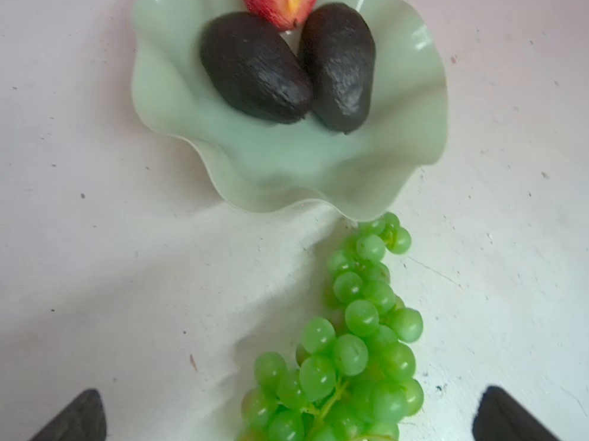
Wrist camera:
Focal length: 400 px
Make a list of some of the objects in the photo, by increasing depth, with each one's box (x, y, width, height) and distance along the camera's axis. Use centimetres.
1. dark avocado: [199, 12, 115, 111], 27.1 cm
2. dark avocado: [300, 3, 75, 130], 29.0 cm

